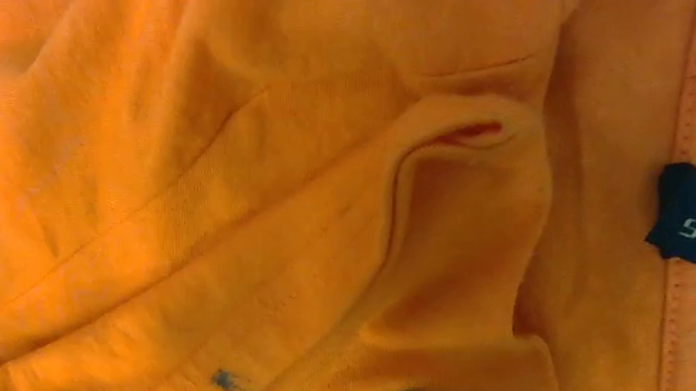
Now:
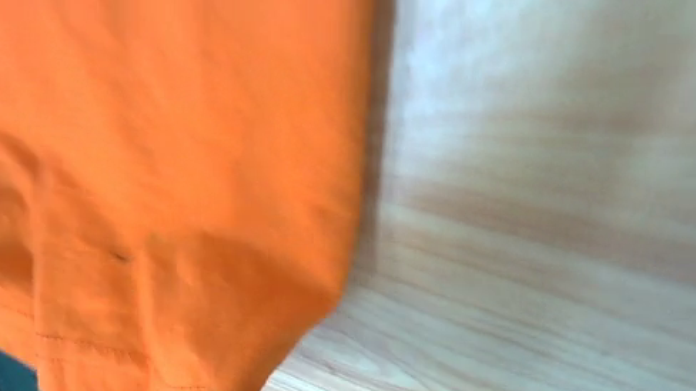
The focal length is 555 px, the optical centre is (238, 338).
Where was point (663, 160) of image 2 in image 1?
out of view
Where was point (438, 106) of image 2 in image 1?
out of view
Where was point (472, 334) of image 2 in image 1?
out of view
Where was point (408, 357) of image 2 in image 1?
out of view
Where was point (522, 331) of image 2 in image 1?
out of view
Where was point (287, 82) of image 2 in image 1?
out of view
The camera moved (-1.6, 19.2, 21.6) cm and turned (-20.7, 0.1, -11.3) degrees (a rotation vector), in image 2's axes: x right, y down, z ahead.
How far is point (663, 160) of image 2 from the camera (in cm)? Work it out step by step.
In image 1: out of view, so can't triangulate
Depth: about 9.3 cm
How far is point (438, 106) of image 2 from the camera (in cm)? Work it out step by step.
In image 1: out of view, so can't triangulate
Depth: about 10.7 cm
